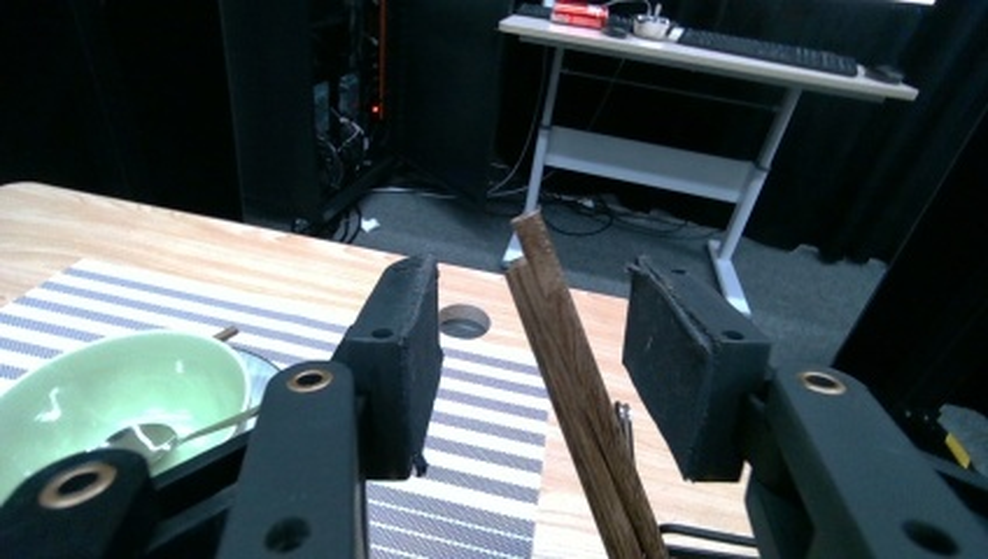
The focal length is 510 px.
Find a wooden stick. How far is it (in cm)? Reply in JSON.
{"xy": [537, 282], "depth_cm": 13.0}
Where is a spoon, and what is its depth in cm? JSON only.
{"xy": [152, 439], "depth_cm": 29.1}
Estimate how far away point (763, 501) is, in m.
0.070
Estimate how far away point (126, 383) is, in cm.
30.3
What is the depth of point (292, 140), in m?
1.513
